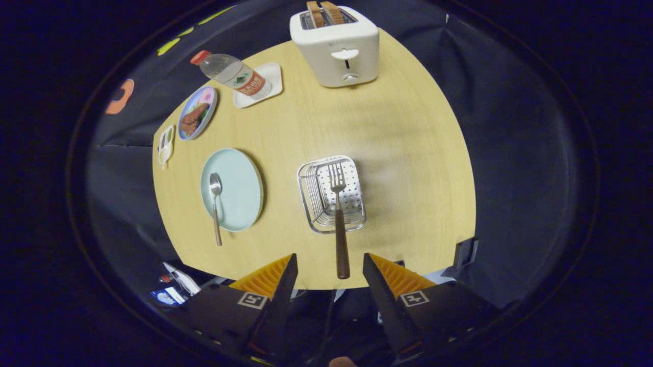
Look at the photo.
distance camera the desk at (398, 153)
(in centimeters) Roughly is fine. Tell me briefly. From the viewpoint of this photo, the desk at (398, 153) is 27 cm away.
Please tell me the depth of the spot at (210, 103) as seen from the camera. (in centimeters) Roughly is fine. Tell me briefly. Relative to the camera, the spot at (210, 103) sits at a depth of 32 cm.
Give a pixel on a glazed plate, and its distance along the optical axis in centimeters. (240, 168), 32 cm
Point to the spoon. (216, 201)
